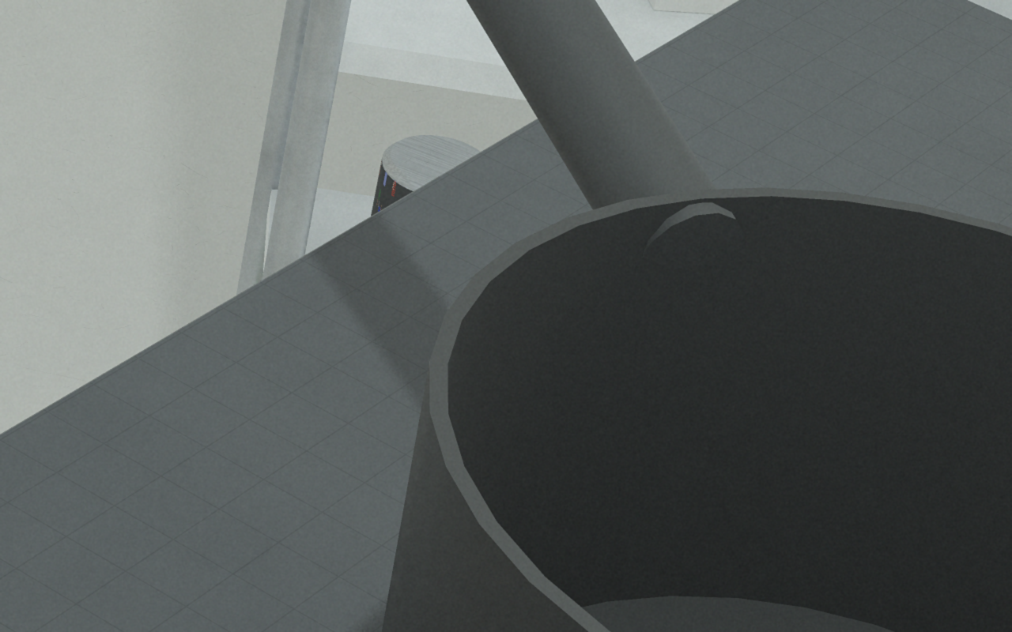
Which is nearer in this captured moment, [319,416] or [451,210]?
[319,416]

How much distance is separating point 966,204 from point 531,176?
0.112 m

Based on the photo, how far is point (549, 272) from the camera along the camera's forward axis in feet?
1.917

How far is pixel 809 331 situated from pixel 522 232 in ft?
0.508

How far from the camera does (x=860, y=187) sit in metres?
0.818

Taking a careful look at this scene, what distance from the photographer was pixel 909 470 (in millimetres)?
639

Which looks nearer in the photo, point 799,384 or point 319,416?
point 799,384

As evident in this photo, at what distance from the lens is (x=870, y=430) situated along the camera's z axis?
0.637 m

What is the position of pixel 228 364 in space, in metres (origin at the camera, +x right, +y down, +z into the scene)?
(-0.059, 0.010, 0.700)

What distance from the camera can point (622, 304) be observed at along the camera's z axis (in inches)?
23.83

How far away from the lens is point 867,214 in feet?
2.010

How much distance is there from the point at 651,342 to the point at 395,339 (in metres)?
0.117

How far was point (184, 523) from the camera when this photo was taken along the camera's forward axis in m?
0.650

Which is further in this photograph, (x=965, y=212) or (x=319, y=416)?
(x=965, y=212)

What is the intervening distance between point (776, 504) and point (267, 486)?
10.3 cm

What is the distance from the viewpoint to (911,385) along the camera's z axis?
630mm

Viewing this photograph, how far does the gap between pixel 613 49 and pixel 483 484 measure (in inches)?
3.53

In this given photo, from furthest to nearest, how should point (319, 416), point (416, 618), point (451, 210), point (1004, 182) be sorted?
point (1004, 182)
point (451, 210)
point (319, 416)
point (416, 618)

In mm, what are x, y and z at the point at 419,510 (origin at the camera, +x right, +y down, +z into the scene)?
(-14, 31, 532)

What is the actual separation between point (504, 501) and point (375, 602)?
45mm

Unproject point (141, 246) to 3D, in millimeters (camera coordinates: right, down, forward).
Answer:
(-270, -52, 2459)

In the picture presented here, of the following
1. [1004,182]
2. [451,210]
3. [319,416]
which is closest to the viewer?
[319,416]

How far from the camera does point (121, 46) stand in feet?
8.897
